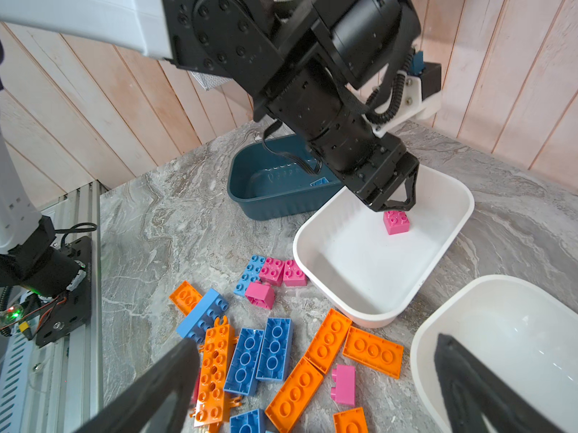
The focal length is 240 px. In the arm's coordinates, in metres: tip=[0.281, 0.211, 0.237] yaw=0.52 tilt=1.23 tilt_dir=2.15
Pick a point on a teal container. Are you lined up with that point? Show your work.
Teal container: pixel (270, 202)
Spot straight below the gripper: (343, 414)
Offset right in the image: about -0.098 m
Offset up in the image: about 0.260 m
Image right, in the arm's axes = (cos(yaw), sin(yaw)) = (cos(0.52), sin(0.52)) = (0.868, 0.497)
Image up, in the arm's axes = (-sin(yaw), cos(yaw)) = (-0.497, 0.868)
Move = offset right * image right + offset up * image up = -0.098 * (0.868, 0.497) + 0.260 * (-0.497, 0.868) = (-0.214, 0.177) m
Target = tip + move = (0.281, 0.211) + (-0.214, 0.177) = (0.067, 0.388) m
Length of the move = sqrt((-0.214)^2 + 0.177^2) = 0.278 m
Lined up (within 0.02 m)? 0.278 >= 0.02, so no
